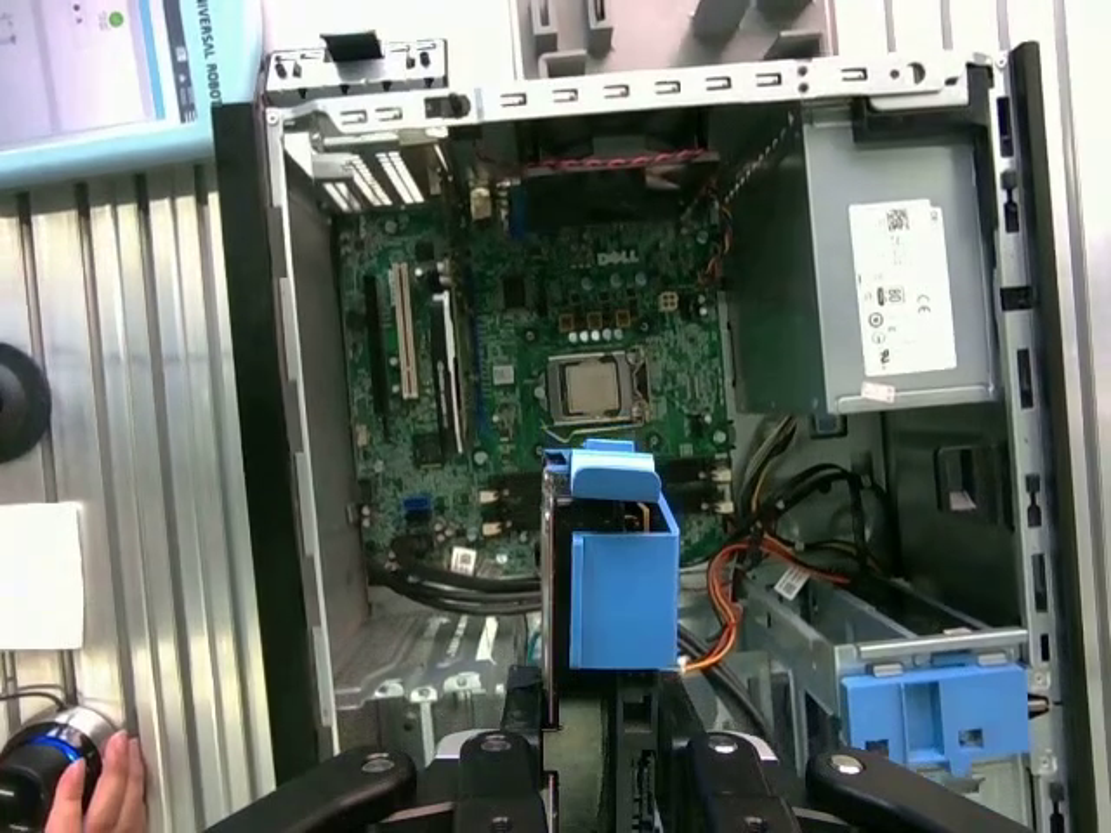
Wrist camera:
1. Could you tell me the width of the grey power supply in centimeters?
roughly 13cm
2. What depth does the camera see the disk at in centimeters?
About 12cm.
3. what's the real distance the disk located at (x=617, y=573) to the grey power supply located at (x=896, y=276)
Answer in centimeters.
That's roughly 25cm.
4. Next, the distance between the bare blue bracket located at (x=938, y=701) and the green motherboard located at (x=558, y=311). Answer in centimeters.
30cm or so.
